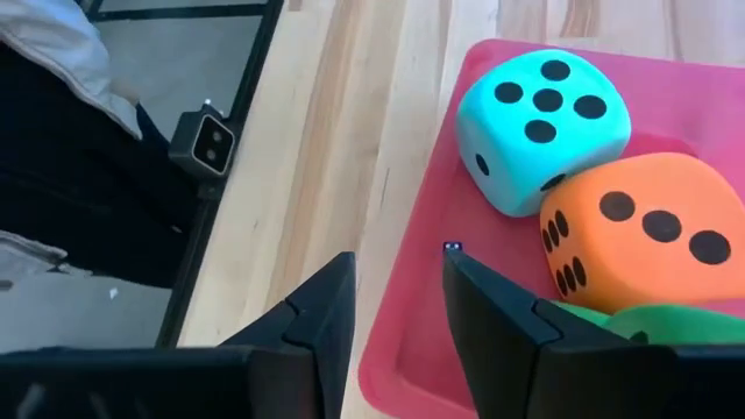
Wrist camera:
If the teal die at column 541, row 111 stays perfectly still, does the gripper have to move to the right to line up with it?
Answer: Yes.
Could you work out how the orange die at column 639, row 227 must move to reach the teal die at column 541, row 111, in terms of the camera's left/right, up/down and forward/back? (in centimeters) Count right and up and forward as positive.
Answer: (-3.6, 6.7, 3.1)
